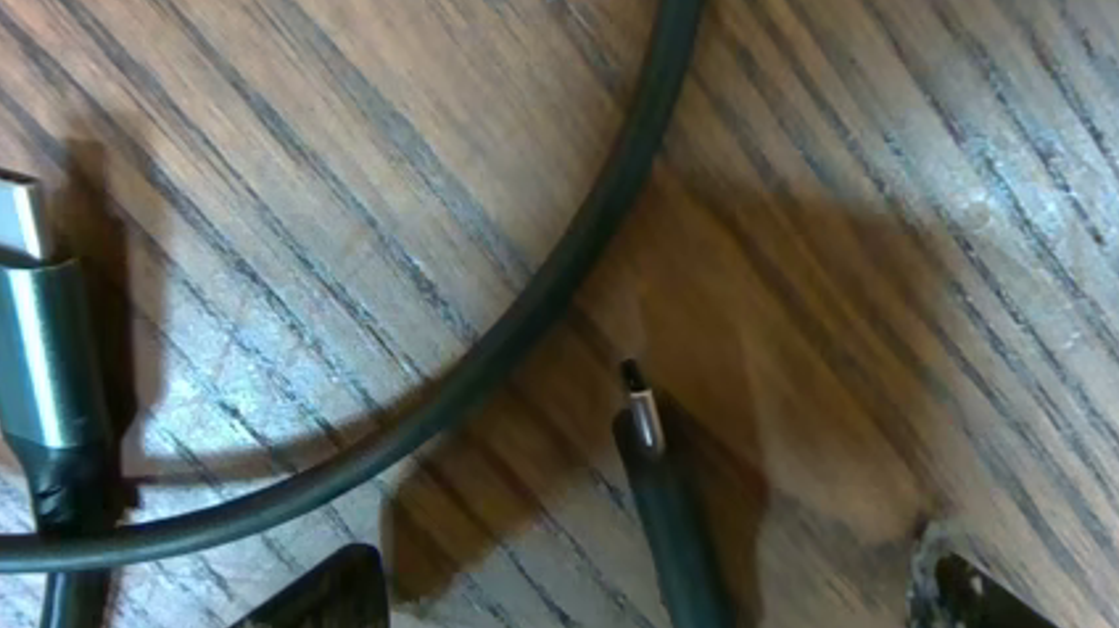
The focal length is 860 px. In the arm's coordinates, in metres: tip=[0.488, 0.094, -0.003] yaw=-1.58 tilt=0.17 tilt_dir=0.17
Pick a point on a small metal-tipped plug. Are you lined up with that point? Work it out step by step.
Small metal-tipped plug: pixel (639, 418)
Going straight down, the gripper lands at: (646, 589)
Gap right in the picture ≈ 0.000 m
Gap up in the picture ≈ 0.021 m
Picture right, in the arm's axes = (cos(yaw), sin(yaw)) = (cos(-1.58), sin(-1.58)) = (-0.009, -1.000)
Picture up, in the arm's axes = (-sin(yaw), cos(yaw)) = (1.000, -0.009)
Move = gap right × picture right + gap up × picture up = 0.000 × (-0.009, -1.000) + 0.021 × (1.000, -0.009) = (0.021, 0.000) m
Goal = tip + move = (0.488, 0.094) + (0.021, 0.000) = (0.509, 0.094) m
Length of the move = √(0.021² + 0.000²) = 0.021 m
Lined up (within 0.02 m)? 0.021 ≥ 0.02, so no
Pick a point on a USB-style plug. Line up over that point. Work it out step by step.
USB-style plug: pixel (32, 328)
Going straight down, the gripper lands at: (646, 589)
Gap right in the picture ≈ -0.058 m
Gap up in the picture ≈ 0.031 m
Picture right, in the arm's axes = (cos(yaw), sin(yaw)) = (cos(-1.58), sin(-1.58)) = (-0.009, -1.000)
Picture up, in the arm's axes = (-sin(yaw), cos(yaw)) = (1.000, -0.009)
Move = gap right × picture right + gap up × picture up = -0.058 × (-0.009, -1.000) + 0.031 × (1.000, -0.009) = (0.032, 0.058) m
Goal = tip + move = (0.488, 0.094) + (0.032, 0.058) = (0.520, 0.152) m
Length of the move = √(0.032² + 0.058²) = 0.066 m
Lined up before the move (within 0.02 m)? 0.066 ≥ 0.02, so no
